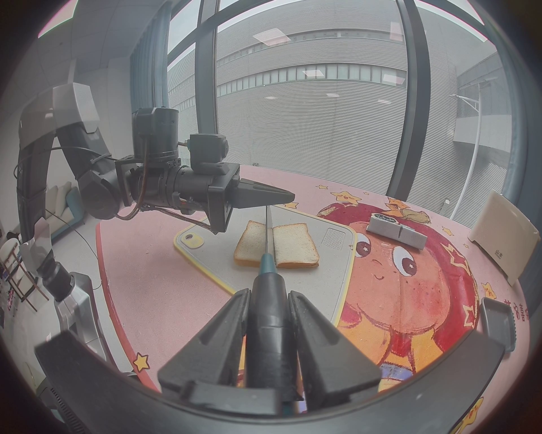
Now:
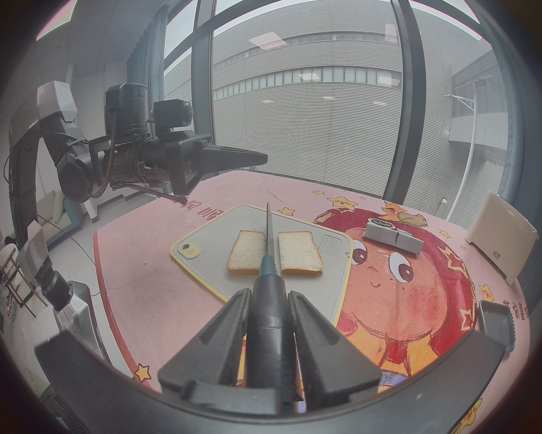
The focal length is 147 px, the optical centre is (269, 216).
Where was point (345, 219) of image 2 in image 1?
[349, 213]
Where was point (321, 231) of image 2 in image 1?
[325, 224]
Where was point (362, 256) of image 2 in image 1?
[365, 249]
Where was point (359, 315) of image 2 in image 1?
[363, 306]
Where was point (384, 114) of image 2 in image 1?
[388, 112]
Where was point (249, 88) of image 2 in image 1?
[252, 84]
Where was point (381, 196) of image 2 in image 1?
[384, 194]
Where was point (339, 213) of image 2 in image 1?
[343, 207]
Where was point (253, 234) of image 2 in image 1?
[261, 226]
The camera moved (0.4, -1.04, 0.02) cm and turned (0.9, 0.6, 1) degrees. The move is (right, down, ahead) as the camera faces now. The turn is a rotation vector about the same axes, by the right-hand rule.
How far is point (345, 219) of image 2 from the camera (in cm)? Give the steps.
Same point in image 1: (349, 213)
Lens distortion: too large to triangulate
Depth ~ 29.4 cm
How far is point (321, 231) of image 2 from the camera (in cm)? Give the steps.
Same point in image 1: (325, 224)
Lens distortion: small
With the camera's turn undone = (325, 224) rotated by (-0.9, -0.6, -1) degrees = (323, 225)
Shift in y = 225 - 231 = -6 px, too small to triangulate
Depth ~ 25.6 cm
